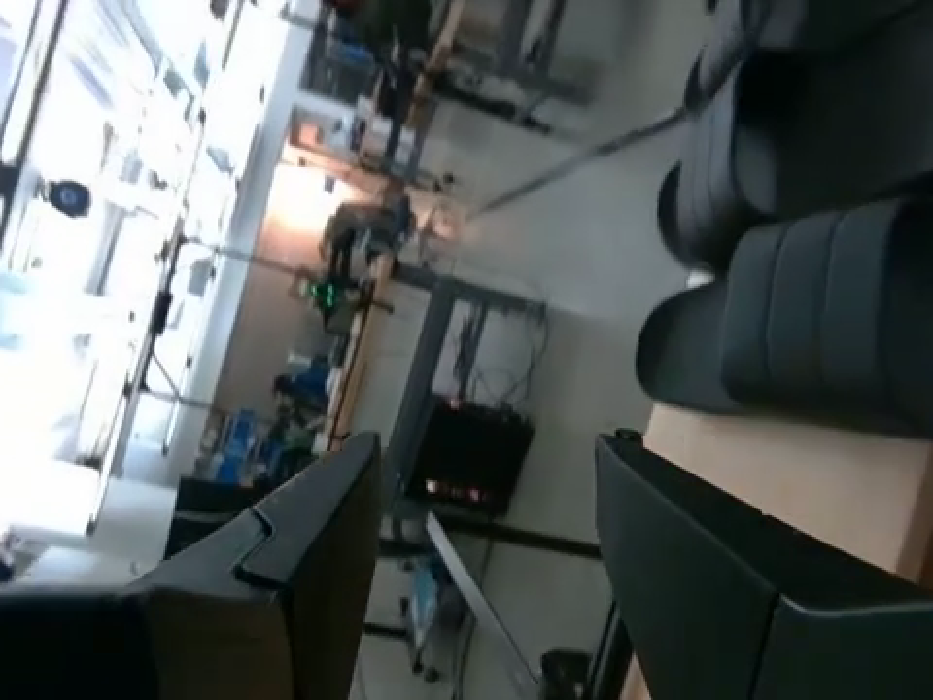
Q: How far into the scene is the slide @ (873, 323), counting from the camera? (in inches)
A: 9.3 in.
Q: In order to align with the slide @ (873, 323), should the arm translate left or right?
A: Right.
